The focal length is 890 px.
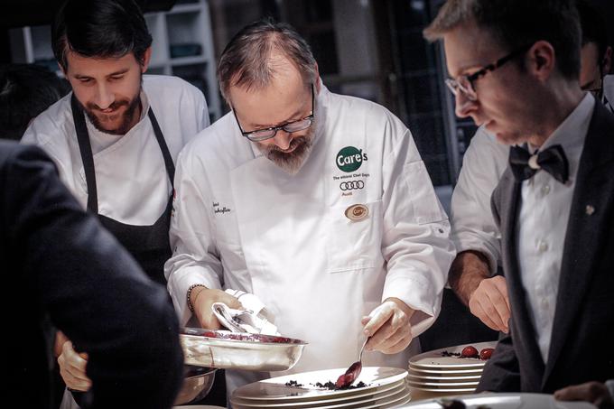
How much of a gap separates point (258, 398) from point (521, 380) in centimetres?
64

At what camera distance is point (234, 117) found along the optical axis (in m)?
2.62

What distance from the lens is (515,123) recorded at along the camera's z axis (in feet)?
4.80

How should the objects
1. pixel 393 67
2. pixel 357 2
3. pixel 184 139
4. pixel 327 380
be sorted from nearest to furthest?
pixel 327 380, pixel 184 139, pixel 393 67, pixel 357 2

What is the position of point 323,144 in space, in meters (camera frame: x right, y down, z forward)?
(0.05, -0.17, 2.54)

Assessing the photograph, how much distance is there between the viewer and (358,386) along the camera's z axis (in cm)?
195

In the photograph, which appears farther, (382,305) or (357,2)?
(357,2)

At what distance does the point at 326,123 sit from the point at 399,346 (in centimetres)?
71

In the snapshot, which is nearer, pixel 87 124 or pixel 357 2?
pixel 87 124

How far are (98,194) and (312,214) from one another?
0.72 m

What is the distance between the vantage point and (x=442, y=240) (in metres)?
2.42

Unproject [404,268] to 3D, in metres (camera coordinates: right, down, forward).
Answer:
(0.26, 0.17, 2.34)

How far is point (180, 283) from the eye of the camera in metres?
2.43

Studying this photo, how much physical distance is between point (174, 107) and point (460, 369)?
4.52 ft

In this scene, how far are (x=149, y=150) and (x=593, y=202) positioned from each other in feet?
5.76

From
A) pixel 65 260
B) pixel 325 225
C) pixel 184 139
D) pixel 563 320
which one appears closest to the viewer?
pixel 65 260

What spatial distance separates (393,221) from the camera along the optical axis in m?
2.45

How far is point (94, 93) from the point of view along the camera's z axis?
2672mm

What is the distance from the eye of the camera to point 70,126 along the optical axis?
9.09 ft

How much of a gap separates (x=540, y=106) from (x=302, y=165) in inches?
44.8

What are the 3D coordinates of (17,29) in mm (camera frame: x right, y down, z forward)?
(-1348, -816, 4133)

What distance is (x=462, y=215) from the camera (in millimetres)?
2576

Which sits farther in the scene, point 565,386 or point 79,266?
point 565,386
